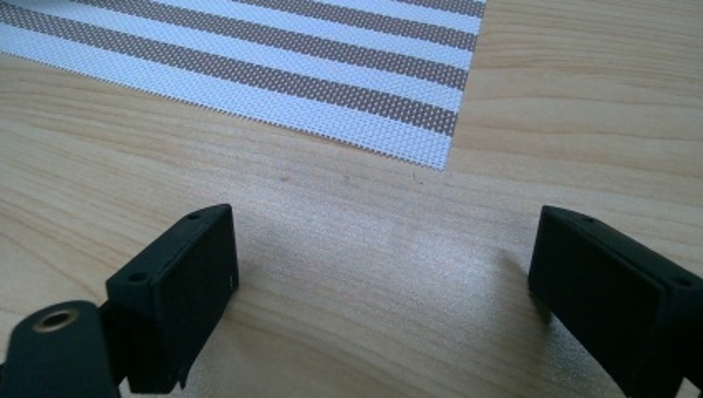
Input: How far does the camera sit from the spot at pixel 685,169? [centimeters] No need to be exact.
Output: ~12 centimeters
Input: Work out how far the striped mat located at 332,75 is from the camera's viewpoint. [centimeters] No need to be exact.
Output: ~14 centimeters
Input: depth of the spot at pixel 562,136
[centimeters] No need to be exact.
Output: ~13 centimeters
Input: What's the camera's distance to the spot at pixel 115,131? [centimeters] No need to be exact.
Output: ~13 centimeters
Input: Can you tell how far the spot at pixel 463,45 is from the camera? [centimeters] No need to be exact.
Output: ~15 centimeters
